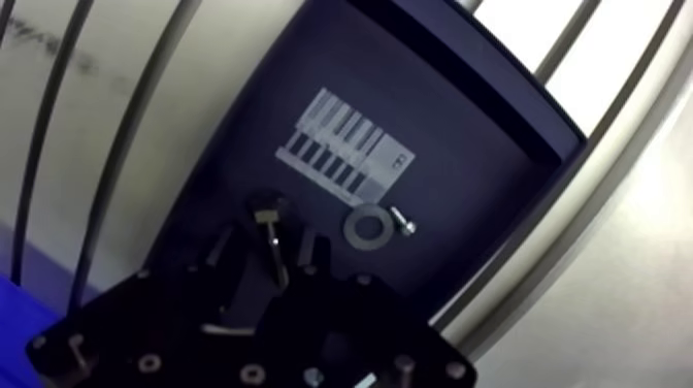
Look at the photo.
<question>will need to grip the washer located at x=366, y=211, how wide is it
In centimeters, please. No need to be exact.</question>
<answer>about 2 centimeters</answer>
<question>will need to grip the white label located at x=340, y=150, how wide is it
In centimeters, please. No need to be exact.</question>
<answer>about 5 centimeters</answer>
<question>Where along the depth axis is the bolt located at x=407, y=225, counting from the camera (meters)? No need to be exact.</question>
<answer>about 0.18 meters</answer>
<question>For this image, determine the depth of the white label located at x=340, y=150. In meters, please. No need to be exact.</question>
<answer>about 0.17 meters</answer>
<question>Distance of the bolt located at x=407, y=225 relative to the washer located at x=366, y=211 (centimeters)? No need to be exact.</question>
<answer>about 2 centimeters</answer>
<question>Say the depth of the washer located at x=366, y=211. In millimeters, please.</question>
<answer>about 177 millimeters</answer>
